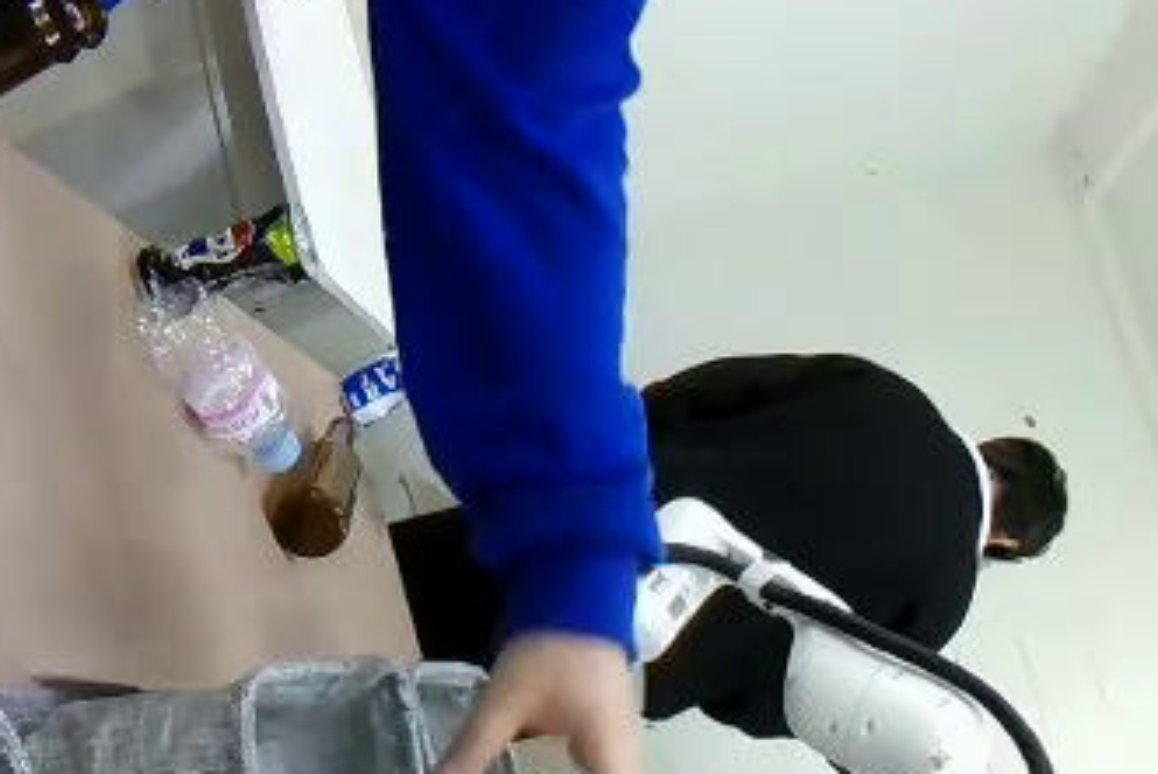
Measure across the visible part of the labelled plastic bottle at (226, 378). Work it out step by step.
True span ≈ 5.6 cm
Edge pixels: (185, 408), (256, 357)
Span in pixels = √((256 − 185)² + (408 − 357)²) = 87 px
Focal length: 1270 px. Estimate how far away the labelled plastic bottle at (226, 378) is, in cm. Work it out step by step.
Depth = focal length × true span / span in pixels = 1270 × 5.6 / 87 = 81.7 cm
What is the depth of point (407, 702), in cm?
71.0
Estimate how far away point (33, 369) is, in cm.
59.5
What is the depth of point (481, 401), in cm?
61.4
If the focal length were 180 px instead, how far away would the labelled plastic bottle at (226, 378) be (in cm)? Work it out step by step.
Depth = focal length × true span / span in pixels = 180 × 5.6 / 87 = 11.6 cm
